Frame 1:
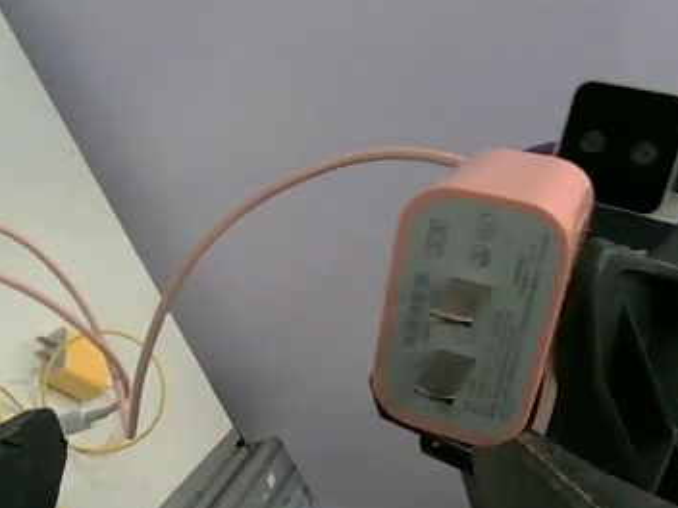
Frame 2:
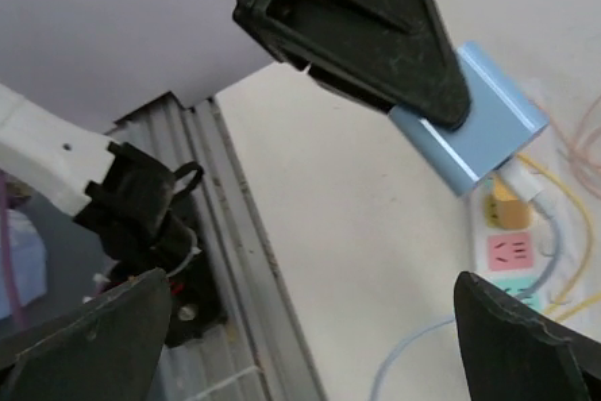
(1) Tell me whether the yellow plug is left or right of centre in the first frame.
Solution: Left
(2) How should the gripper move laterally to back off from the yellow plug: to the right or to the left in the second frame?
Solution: Left
